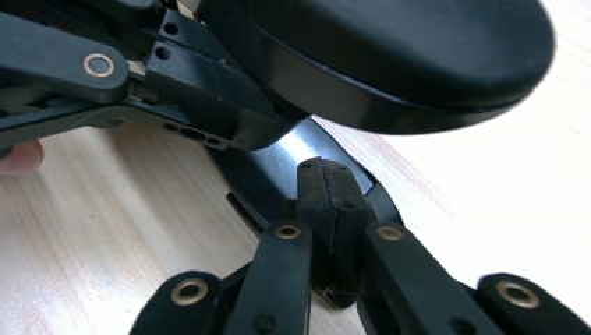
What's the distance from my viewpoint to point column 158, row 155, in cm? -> 13.7 centimetres
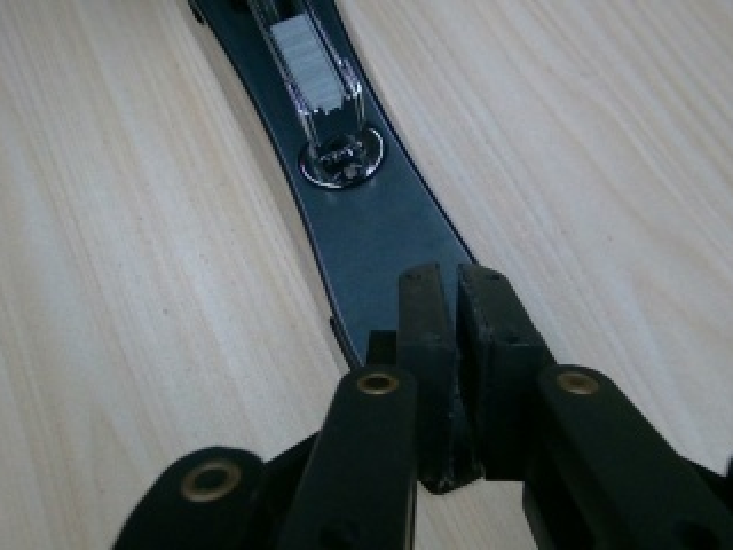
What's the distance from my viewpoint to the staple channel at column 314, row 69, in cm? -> 14.3 centimetres
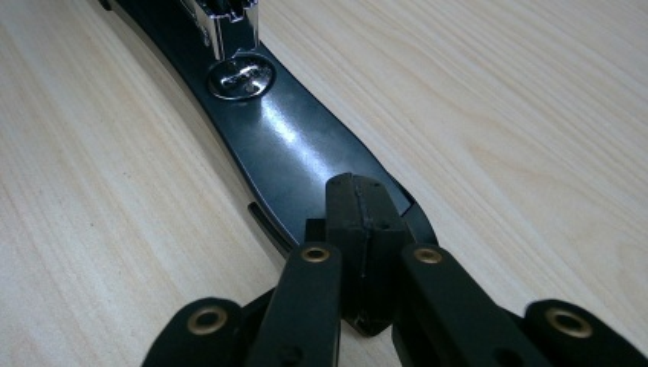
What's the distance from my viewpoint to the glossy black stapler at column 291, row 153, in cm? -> 12.4 centimetres
